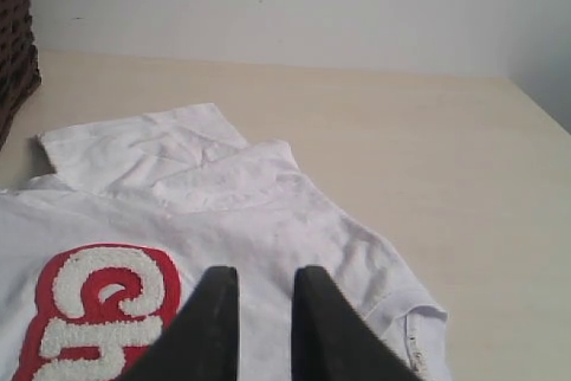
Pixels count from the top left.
Q: The lettering near [95, 324]: how far above or below the gripper axis, as the wrist camera sees it in millimeters? Count down as positive.
A: 130
Q: How far is the lettering near [95, 324] beyond where the jaws currently end, along the gripper axis in millimeters?
A: 164
Q: how far forward must the claw go to be level with the shirt near [244, 193]
(in millimeters)
A: 302
Q: Is the lettering near [95, 324] to your left, gripper-wise?
A: yes
Q: Side of the shirt near [244, 193] with respect to the end effector: left or right?
A: left
